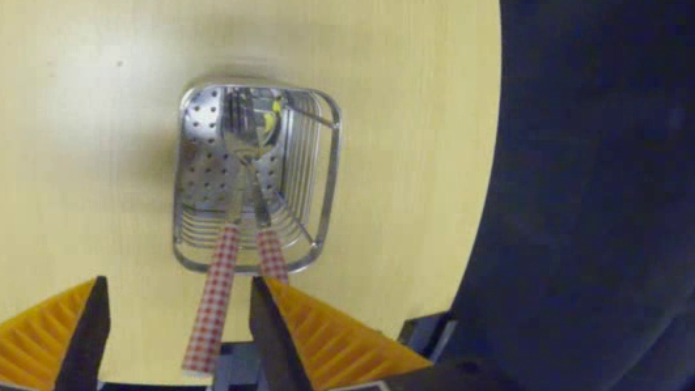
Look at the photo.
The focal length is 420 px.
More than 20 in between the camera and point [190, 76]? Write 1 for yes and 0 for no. 0
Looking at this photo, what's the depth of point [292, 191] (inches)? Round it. 11 in
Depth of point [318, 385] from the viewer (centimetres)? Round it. 9 cm
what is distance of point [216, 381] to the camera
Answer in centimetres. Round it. 34 cm
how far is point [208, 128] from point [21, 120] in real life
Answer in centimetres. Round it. 13 cm
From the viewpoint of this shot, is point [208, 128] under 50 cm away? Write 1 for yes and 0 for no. 1
